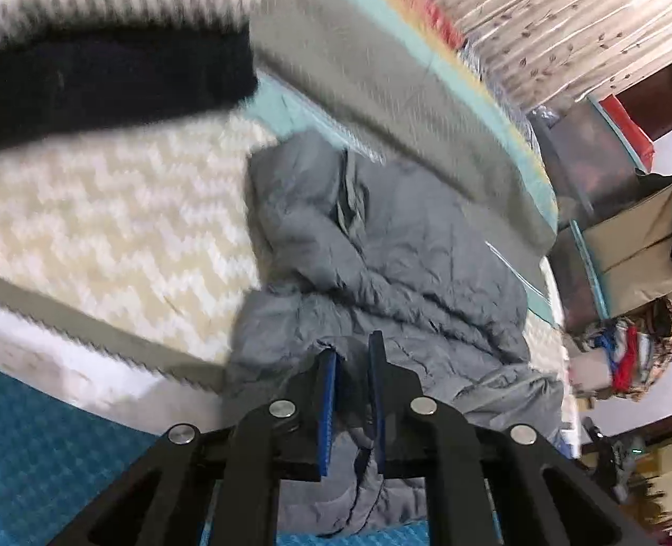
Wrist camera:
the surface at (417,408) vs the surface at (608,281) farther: the surface at (608,281)
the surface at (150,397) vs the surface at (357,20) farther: the surface at (357,20)
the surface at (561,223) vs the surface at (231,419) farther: the surface at (561,223)
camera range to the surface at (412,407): 0.075 m
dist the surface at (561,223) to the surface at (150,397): 1.298 m
